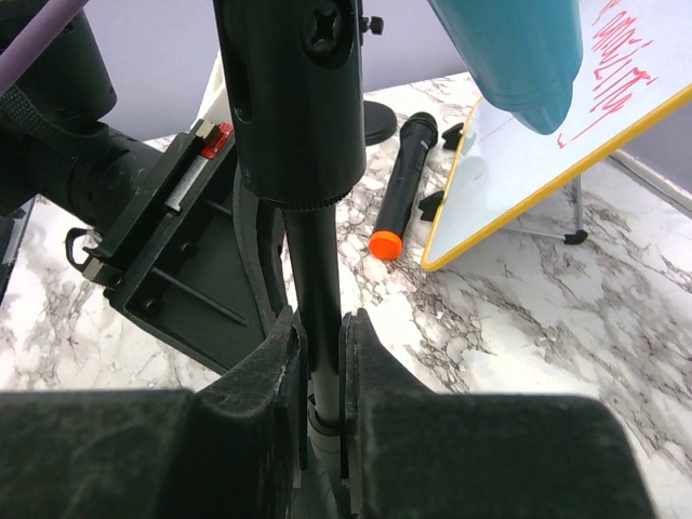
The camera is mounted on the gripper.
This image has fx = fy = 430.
- camera-to-surface at (520,161) distance (centimeters): 34.1
- depth of the surface at (144,167) (centimeters): 21.3
- depth reading for the surface at (117,85) (centimeters): 62.9
- the surface at (144,167) → the surface at (72,32) length (centimeters): 6.3
- camera range to the surface at (72,32) (centimeters): 18.7
- distance camera to the surface at (545,297) (centimeters): 38.4
- the surface at (40,371) range from camera (centimeters): 36.3
